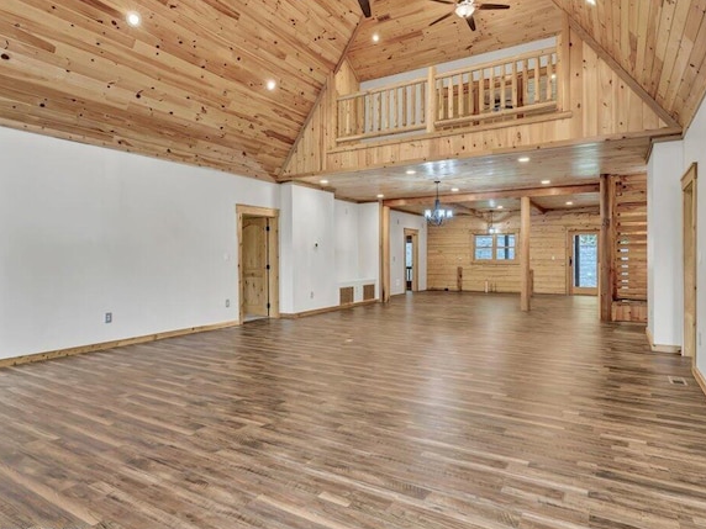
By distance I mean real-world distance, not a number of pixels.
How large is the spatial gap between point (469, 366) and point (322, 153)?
4.61 metres

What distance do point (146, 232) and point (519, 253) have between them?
11020 millimetres

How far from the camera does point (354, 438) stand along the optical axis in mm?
2814

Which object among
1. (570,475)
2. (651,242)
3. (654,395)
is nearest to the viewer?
(570,475)

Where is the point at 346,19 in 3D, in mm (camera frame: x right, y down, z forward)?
(-105, -3783, 6774)

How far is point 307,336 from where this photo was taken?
6.50 metres

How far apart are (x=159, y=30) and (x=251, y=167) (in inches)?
119

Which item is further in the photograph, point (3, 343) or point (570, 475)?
point (3, 343)

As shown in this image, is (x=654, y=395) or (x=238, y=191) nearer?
(x=654, y=395)

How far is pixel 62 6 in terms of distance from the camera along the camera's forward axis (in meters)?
4.06

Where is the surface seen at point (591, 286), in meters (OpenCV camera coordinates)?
(6.89, 0.64, 12.63)

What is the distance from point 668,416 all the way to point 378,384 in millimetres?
2214

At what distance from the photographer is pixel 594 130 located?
5.45 meters

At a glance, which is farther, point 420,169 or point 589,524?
point 420,169

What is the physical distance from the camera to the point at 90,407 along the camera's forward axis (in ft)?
11.3

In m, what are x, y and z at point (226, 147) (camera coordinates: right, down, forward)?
(-2.01, -1.86, 6.97)

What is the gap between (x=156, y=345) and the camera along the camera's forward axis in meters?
5.90

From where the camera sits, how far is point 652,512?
1.97 m

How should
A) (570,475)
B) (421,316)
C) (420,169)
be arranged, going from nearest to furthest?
1. (570,475)
2. (420,169)
3. (421,316)

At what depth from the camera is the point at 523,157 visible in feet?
20.8

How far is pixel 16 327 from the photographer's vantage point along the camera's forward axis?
491 cm

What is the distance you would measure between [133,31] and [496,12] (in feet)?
18.1

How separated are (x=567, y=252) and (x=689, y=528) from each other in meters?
12.1
